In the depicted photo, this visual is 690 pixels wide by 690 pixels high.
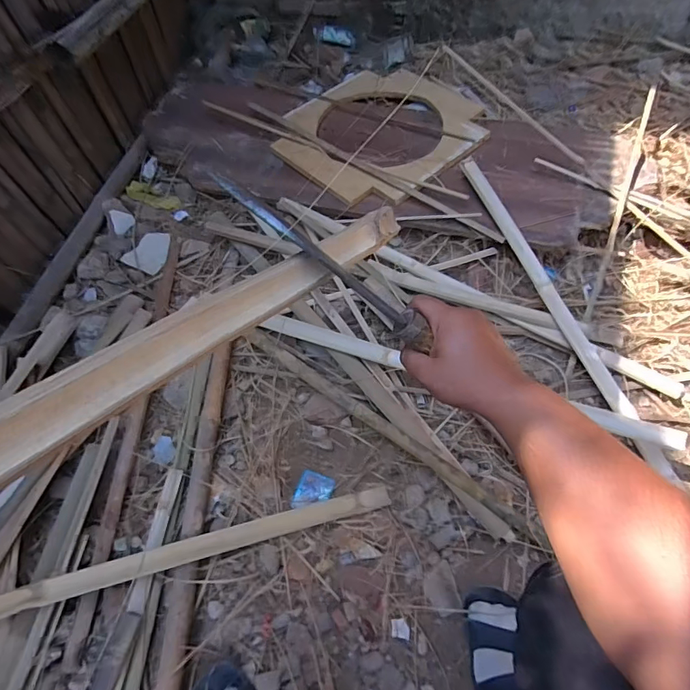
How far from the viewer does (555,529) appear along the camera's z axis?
0.320m

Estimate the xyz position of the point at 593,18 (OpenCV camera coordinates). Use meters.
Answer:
(0.745, -0.977, 1.342)

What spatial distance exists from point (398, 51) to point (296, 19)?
1.325ft

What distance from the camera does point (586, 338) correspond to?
0.863m

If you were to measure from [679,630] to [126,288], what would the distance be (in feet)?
3.520

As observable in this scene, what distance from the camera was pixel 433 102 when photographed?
46.73 inches

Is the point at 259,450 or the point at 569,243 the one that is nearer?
the point at 259,450

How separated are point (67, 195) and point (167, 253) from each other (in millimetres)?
271

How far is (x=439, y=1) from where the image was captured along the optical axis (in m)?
1.322

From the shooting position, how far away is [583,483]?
1.009ft

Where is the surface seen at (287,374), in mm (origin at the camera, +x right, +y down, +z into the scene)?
(-114, 58, 896)

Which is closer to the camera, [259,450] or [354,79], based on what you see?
[259,450]

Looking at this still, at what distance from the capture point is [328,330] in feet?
3.050

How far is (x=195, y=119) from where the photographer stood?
1231mm

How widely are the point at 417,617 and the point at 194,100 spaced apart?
137.4 cm

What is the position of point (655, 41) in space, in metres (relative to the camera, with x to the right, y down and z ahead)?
(0.916, -0.896, 1.324)

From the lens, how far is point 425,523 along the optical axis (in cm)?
75.1

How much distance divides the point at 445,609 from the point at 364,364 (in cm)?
43.9

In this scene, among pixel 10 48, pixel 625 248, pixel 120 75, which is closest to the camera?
pixel 10 48

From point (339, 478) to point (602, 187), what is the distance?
86.6 cm

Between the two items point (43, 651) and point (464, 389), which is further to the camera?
point (43, 651)

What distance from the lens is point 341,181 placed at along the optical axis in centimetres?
105.7

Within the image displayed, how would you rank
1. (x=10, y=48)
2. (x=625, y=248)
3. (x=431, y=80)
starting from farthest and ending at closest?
(x=431, y=80) → (x=625, y=248) → (x=10, y=48)
